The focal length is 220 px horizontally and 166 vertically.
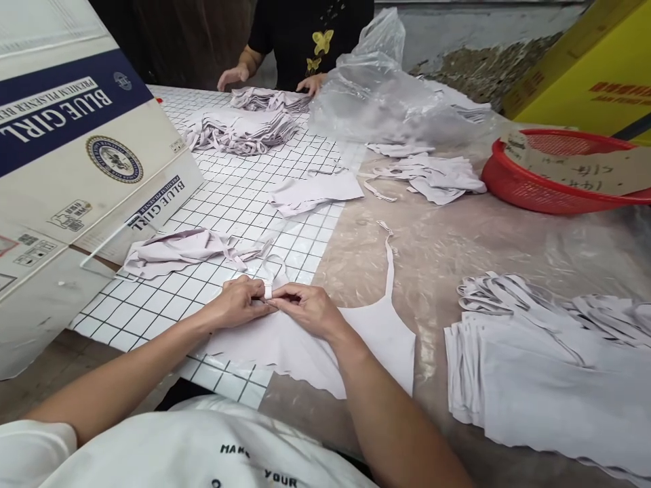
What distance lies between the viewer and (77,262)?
0.250 m

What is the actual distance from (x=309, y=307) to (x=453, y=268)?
0.311 m

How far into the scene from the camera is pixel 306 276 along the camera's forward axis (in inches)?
15.89

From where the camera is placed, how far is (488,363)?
0.307 meters

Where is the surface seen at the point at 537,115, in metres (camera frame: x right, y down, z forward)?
(0.942, -0.800, 1.287)

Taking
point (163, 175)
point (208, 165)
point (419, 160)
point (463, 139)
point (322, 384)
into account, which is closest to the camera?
point (322, 384)

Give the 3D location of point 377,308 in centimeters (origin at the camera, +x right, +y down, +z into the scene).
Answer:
(7.9, 14.5, 39.5)

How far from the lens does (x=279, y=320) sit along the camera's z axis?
33.9 cm

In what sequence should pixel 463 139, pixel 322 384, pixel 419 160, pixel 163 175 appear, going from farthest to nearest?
pixel 463 139, pixel 419 160, pixel 163 175, pixel 322 384

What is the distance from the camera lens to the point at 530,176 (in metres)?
0.527

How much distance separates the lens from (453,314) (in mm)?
417

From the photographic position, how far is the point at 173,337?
23.1 centimetres

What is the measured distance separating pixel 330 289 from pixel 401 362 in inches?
6.34

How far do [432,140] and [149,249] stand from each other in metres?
0.845

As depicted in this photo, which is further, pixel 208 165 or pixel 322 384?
pixel 208 165

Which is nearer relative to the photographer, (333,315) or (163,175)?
(333,315)

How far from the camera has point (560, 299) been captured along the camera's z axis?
0.459 m

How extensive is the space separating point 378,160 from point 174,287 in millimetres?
683

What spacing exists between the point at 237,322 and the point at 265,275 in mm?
126

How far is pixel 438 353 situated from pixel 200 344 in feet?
1.178

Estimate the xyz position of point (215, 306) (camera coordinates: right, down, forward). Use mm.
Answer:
(-154, 116, 272)

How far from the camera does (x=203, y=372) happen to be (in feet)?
0.912

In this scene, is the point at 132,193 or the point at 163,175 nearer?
the point at 132,193
